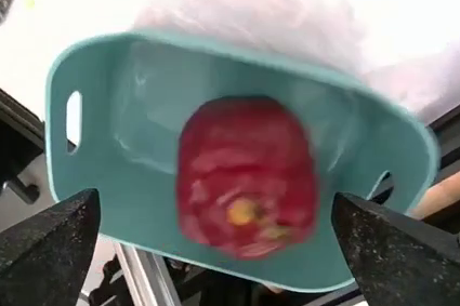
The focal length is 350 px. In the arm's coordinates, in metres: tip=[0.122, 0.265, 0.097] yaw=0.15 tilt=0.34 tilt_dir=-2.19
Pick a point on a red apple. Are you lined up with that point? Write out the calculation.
Red apple: pixel (247, 187)
Spot straight below the gripper: (249, 76)
Gap right in the image ≈ 0.008 m
Gap up in the image ≈ -0.026 m
Image right, in the arm's axes = (cos(yaw), sin(yaw)) = (cos(0.15), sin(0.15)) = (0.989, 0.149)
Image up, in the arm's axes = (-sin(yaw), cos(yaw)) = (-0.149, 0.989)
Move = gap right · image right + gap up · image up = 0.008 · (0.989, 0.149) + (-0.026) · (-0.149, 0.989) = (0.012, -0.025) m
Target = tip + move = (0.122, 0.265) + (0.012, -0.025) = (0.134, 0.240) m
Length of the move = √(0.012² + (-0.025)²) = 0.028 m
Lined up (within 0.02 m)? 0.028 ≥ 0.02, so no
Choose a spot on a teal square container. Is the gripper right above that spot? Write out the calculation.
Teal square container: pixel (128, 111)
Spot straight below the gripper: (249, 76)
Gap right in the image ≈ -0.072 m
Gap up in the image ≈ -0.031 m
Image right, in the arm's axes = (cos(yaw), sin(yaw)) = (cos(0.15), sin(0.15)) = (0.989, 0.149)
Image up, in the arm's axes = (-sin(yaw), cos(yaw)) = (-0.149, 0.989)
Move = gap right · image right + gap up · image up = -0.072 · (0.989, 0.149) + (-0.031) · (-0.149, 0.989) = (-0.067, -0.041) m
Target = tip + move = (0.122, 0.265) + (-0.067, -0.041) = (0.055, 0.224) m
Length of the move = √((-0.067)² + (-0.041)²) = 0.079 m
Lined up (within 0.02 m)? 0.079 ≥ 0.02, so no
